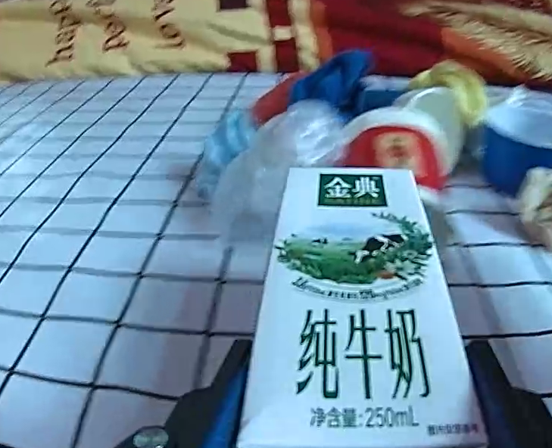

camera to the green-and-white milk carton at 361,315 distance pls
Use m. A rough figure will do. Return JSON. {"value_m": 0.12}
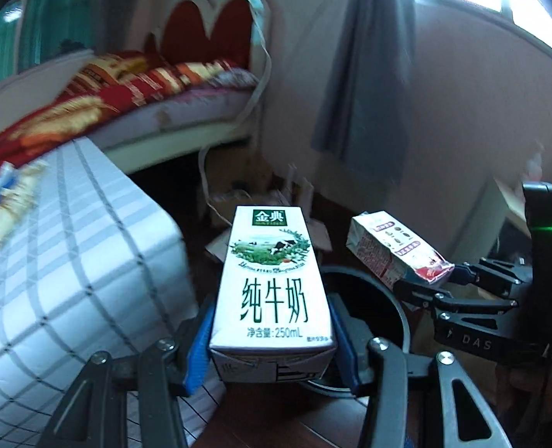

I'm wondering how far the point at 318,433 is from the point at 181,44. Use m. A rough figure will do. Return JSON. {"value_m": 1.79}
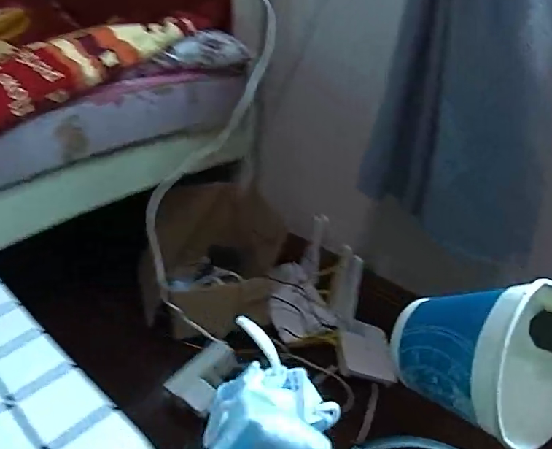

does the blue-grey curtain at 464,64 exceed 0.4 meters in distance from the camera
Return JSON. {"value": true}
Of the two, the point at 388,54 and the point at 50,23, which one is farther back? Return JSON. {"value": "point at 50,23"}
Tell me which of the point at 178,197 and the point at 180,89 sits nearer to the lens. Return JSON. {"value": "point at 180,89"}
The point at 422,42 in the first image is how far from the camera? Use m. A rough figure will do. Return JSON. {"value_m": 0.58}
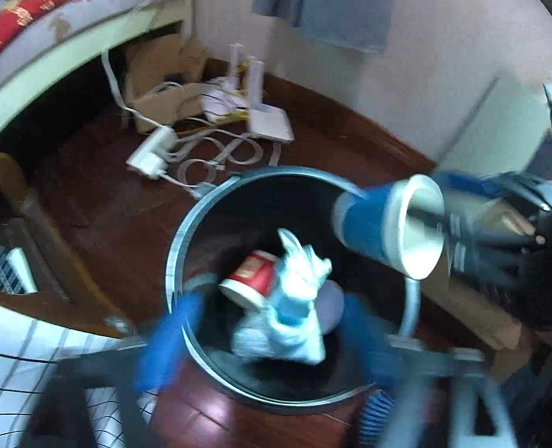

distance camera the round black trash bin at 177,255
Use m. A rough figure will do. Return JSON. {"value_m": 0.19}
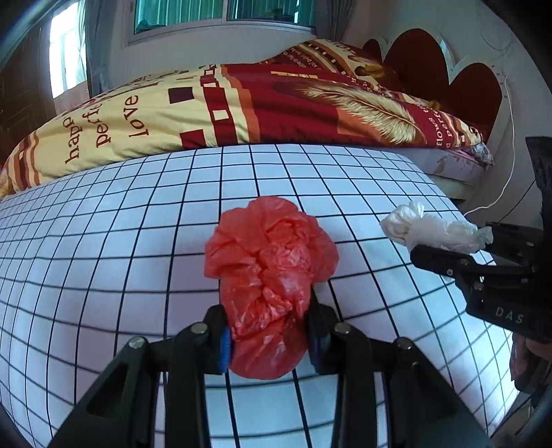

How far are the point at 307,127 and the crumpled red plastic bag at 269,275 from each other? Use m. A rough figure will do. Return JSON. {"value_m": 0.35}
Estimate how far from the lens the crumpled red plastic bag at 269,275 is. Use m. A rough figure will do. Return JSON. {"value_m": 0.09}
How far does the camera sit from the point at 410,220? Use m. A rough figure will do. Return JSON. {"value_m": 0.14}
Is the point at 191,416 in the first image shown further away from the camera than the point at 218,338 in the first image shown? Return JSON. {"value": false}
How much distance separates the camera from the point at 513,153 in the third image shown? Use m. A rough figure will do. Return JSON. {"value_m": 0.54}
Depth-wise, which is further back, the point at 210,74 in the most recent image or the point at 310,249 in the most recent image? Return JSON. {"value": "point at 210,74 in the most recent image"}
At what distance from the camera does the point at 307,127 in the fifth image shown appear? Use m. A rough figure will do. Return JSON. {"value_m": 0.35}
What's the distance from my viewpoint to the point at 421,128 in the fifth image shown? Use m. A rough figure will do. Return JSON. {"value_m": 0.39}
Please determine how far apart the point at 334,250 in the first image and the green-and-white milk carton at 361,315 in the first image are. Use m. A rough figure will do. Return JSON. {"value_m": 0.03}
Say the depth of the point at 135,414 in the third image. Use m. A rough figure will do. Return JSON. {"value_m": 0.67}
